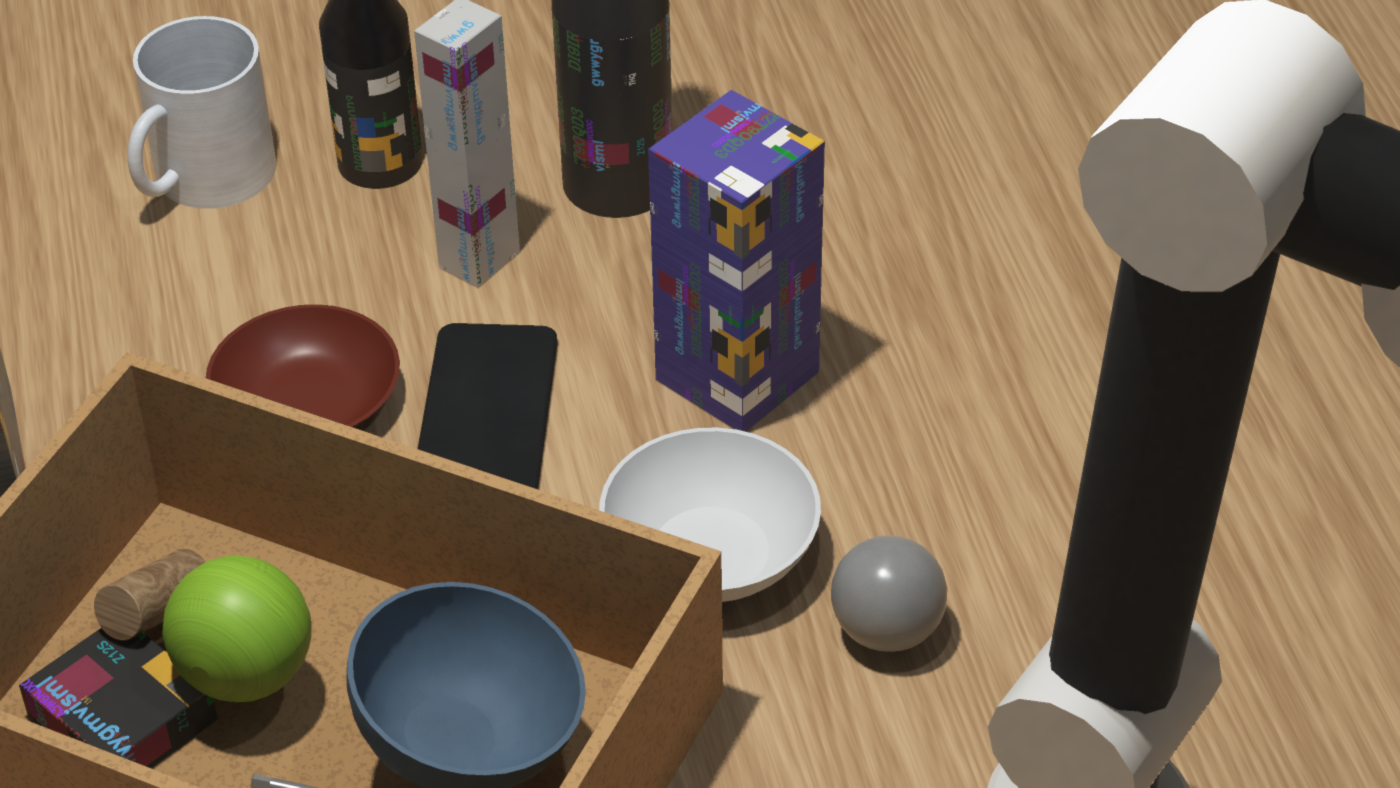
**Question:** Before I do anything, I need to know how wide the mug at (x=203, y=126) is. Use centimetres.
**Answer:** 9 cm

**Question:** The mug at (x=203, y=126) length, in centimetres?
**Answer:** 13 cm

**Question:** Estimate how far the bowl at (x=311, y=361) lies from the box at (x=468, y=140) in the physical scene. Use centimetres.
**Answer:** 18 cm

